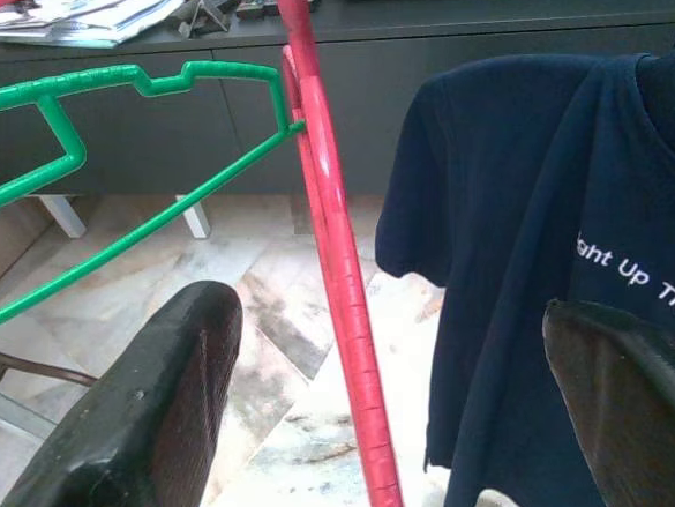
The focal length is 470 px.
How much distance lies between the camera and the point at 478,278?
39.5 centimetres

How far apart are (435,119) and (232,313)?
298mm

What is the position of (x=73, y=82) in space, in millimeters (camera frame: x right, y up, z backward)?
(-102, 66, -183)

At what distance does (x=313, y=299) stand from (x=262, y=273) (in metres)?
0.168

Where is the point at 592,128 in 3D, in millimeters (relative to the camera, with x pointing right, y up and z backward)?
(145, 71, -261)

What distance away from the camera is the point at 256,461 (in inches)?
33.53

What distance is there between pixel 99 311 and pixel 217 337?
1232 millimetres

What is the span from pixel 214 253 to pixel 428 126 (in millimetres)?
994

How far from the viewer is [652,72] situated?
0.221m

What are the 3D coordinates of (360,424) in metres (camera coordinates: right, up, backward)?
(0.005, -0.039, -0.106)

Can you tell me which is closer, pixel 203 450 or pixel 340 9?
pixel 203 450

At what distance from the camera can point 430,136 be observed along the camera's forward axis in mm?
369

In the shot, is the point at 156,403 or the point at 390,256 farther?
the point at 390,256

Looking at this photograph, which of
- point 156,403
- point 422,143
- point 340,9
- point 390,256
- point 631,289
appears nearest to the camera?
point 156,403

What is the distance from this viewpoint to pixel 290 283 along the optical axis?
1156mm

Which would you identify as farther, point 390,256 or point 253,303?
point 253,303

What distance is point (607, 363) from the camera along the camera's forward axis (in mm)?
76

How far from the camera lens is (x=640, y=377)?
6.8 cm

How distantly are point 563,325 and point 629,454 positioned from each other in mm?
26

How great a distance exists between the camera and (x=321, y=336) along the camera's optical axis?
3.376ft

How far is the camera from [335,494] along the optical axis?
0.791 meters

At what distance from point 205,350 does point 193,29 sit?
91.0cm

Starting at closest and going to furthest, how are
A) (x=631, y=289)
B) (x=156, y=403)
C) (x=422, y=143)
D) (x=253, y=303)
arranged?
(x=156, y=403), (x=631, y=289), (x=422, y=143), (x=253, y=303)
